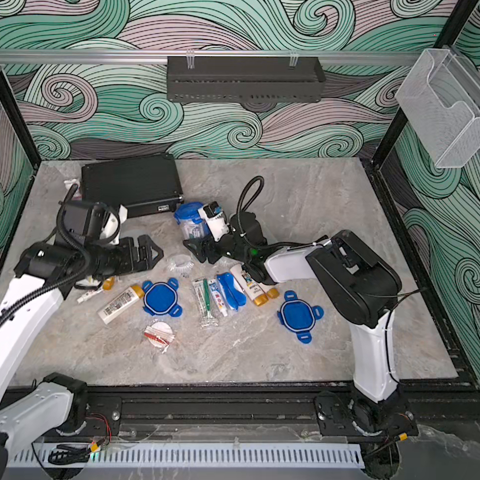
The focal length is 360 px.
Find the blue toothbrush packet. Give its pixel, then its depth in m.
(234, 296), 0.921 m
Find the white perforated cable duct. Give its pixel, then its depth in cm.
(306, 453), 71.4 cm
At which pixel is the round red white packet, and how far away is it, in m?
(159, 334), 0.859 m
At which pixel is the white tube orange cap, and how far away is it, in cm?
(136, 292), 91.0 cm
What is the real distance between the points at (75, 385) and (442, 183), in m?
1.015
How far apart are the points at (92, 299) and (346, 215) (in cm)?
77.0
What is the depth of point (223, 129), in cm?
118.7
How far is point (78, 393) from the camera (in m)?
0.655
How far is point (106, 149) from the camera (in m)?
1.247
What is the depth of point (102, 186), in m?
1.088
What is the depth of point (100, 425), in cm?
73.4
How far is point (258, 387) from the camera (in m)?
0.815
